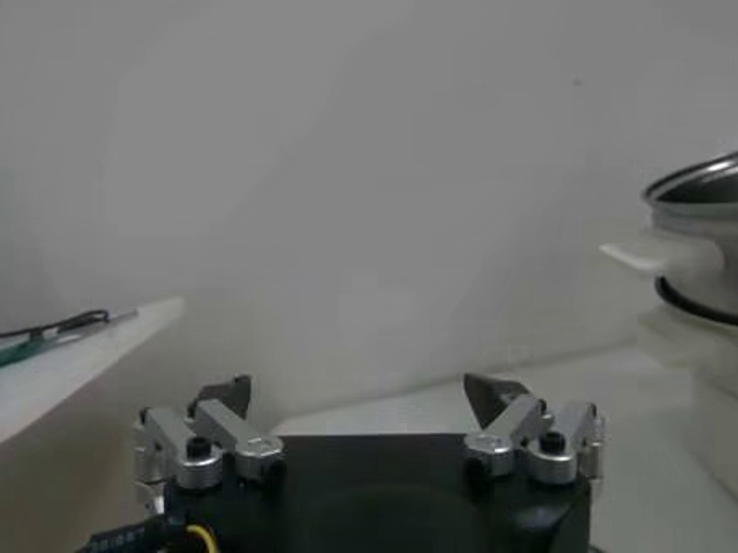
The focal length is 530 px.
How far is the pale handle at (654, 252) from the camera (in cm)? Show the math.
Actual size ≈ 7.0 cm
Opposite edges: (604, 252), (720, 252)
Apparent size = 720 - 604 = 116 px
Depth = focal length × actual size / apparent size = 530 × 7.0 / 116 = 32.0 cm
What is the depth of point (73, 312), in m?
0.748
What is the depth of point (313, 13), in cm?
63.4
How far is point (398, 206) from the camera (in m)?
0.663
